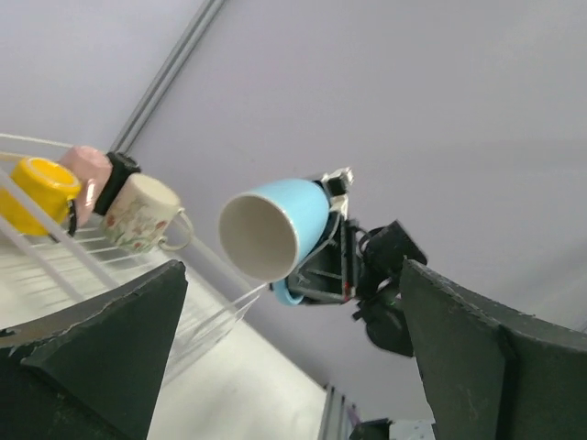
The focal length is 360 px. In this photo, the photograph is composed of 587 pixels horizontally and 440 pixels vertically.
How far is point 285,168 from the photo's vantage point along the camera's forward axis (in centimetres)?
77.9

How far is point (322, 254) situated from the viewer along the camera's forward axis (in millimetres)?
378

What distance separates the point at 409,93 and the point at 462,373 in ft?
2.309

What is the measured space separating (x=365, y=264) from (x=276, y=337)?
44.0 cm

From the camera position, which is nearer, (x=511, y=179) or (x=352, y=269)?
(x=352, y=269)

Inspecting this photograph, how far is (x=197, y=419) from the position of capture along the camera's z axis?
0.493 metres

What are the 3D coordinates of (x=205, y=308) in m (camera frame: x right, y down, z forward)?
(-0.179, 0.172, 0.729)

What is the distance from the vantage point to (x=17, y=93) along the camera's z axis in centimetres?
56.4

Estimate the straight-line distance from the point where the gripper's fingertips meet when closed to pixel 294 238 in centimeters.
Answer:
14.4

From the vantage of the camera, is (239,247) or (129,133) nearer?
(239,247)

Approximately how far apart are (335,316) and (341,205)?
0.429m

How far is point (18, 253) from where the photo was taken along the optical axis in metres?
0.528

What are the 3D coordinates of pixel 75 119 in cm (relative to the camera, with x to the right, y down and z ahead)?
(-42.3, -20.2, 68.9)

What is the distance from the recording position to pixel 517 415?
2.81 inches

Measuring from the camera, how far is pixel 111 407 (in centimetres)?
8.9

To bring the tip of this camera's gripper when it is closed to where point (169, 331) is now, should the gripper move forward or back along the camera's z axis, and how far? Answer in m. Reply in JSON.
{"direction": "back", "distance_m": 0.021}

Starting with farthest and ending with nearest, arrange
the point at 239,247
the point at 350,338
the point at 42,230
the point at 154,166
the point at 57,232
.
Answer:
1. the point at 154,166
2. the point at 350,338
3. the point at 42,230
4. the point at 57,232
5. the point at 239,247

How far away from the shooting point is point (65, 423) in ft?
0.243

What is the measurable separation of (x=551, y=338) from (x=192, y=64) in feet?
2.852

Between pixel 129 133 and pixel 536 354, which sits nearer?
pixel 536 354

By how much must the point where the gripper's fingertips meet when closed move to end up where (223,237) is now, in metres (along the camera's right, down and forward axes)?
(-0.062, -0.006, 0.165)

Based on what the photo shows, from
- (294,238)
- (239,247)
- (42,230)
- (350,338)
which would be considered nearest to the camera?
(294,238)

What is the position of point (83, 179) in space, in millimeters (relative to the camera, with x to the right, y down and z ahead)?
(-336, -71, 568)

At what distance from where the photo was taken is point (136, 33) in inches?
26.50

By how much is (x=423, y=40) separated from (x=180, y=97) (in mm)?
528

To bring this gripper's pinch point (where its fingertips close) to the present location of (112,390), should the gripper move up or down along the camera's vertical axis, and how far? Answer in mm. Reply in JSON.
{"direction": "down", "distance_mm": 24}

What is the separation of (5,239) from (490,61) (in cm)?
87.5
